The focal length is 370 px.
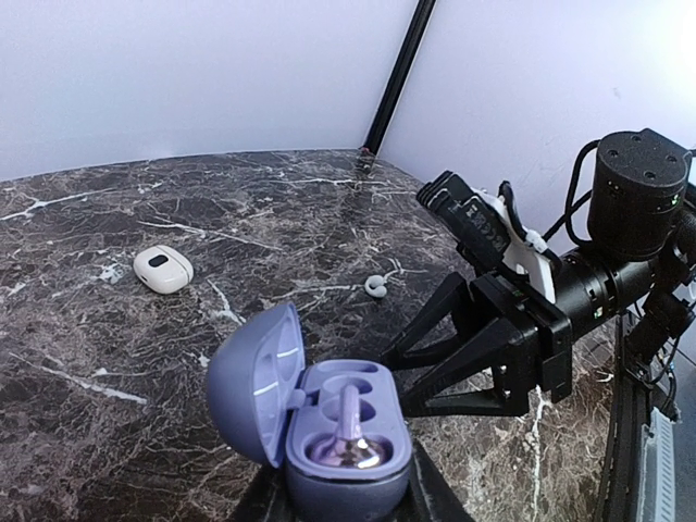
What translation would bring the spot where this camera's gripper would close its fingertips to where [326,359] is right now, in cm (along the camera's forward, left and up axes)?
(21.3, 1.3, -2.7)

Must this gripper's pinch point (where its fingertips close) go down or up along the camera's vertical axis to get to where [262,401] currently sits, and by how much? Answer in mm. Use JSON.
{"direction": "up", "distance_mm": 27}

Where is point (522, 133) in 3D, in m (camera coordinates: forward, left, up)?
(0.731, -0.410, 0.289)

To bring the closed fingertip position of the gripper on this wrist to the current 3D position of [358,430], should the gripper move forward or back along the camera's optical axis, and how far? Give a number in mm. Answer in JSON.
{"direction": "back", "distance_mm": 20}

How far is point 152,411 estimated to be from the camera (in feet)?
0.70

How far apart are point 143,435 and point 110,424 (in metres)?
0.02

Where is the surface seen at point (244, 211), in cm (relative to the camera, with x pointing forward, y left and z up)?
(46.6, 12.2, 6.6)

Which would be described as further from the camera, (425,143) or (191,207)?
(425,143)

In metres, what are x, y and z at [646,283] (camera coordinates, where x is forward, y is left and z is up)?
(0.195, -0.210, -0.014)

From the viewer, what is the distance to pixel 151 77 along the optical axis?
46.6 centimetres

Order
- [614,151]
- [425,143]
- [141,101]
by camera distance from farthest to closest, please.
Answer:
1. [425,143]
2. [141,101]
3. [614,151]

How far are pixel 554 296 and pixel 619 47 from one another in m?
0.74

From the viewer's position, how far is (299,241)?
448 millimetres

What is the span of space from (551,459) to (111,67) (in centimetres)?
70.1

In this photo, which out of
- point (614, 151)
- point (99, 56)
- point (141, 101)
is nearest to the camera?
point (614, 151)

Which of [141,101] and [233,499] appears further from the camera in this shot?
[141,101]

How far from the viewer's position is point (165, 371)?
0.24m

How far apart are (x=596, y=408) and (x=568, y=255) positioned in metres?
0.27

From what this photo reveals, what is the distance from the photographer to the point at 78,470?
0.519 feet

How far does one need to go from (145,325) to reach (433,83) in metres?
0.85

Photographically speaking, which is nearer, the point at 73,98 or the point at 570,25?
the point at 73,98

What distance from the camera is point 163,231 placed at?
376 mm

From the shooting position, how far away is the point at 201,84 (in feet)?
1.76

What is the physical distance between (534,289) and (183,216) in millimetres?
371

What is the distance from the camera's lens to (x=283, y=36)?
589 mm

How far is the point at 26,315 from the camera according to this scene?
0.22 metres

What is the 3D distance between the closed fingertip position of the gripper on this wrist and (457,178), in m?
0.14
